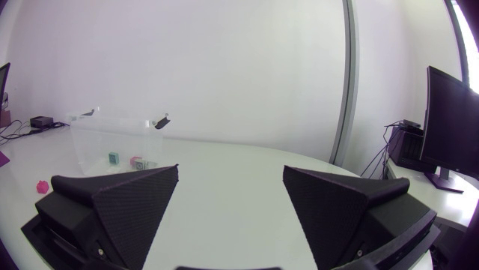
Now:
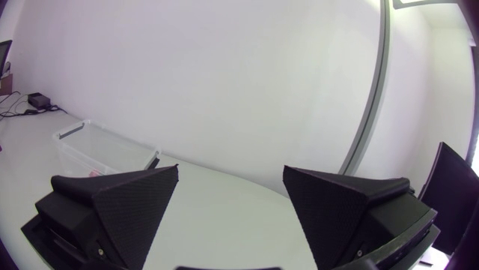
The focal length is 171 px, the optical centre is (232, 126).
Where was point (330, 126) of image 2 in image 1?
[320, 80]
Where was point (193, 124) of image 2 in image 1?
[194, 102]
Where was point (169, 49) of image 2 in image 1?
[160, 42]
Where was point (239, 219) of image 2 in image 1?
[256, 171]
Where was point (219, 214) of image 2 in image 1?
[236, 171]
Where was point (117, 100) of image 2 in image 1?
[119, 98]
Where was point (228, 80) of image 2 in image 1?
[218, 56]
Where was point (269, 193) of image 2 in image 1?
[280, 151]
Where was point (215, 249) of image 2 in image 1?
[239, 197]
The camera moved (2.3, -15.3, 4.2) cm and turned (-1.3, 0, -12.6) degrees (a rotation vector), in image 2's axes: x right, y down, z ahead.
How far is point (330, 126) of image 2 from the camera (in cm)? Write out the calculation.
Match in image 1: (320, 80)
Lens distortion: too large to triangulate
Depth ≈ 74.8 cm
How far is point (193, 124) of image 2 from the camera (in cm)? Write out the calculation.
Match in image 1: (194, 102)
Lens distortion: small
Corrected for the turn = (194, 102) rotated by (1.3, 0, 12.6) degrees = (200, 90)
Parallax in y = 90 − 124 = -34 px
Pixels from centre = 90 − 126 = -36 px
Depth = (focal length × move down − pixels from centre × move ahead) / parallax = (171 × (-15.3) − (-36) × 4.2) / (-34) = (-2616.3 − (-151.2)) / (-34) = -2465.1 / (-34) = 72.5 cm
